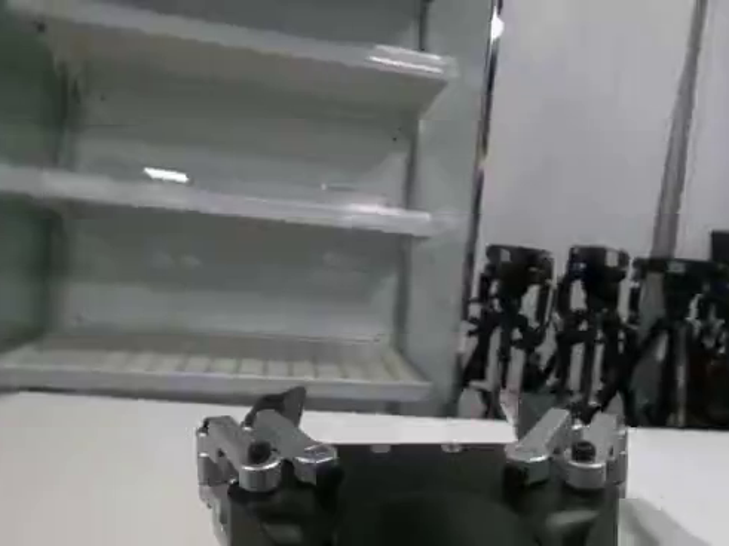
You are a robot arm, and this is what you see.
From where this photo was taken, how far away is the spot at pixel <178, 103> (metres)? 1.33 m
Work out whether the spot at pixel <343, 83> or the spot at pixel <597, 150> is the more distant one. the spot at pixel <597, 150>
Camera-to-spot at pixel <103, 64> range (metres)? 1.21 m
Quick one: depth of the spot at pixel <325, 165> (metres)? 1.42 m
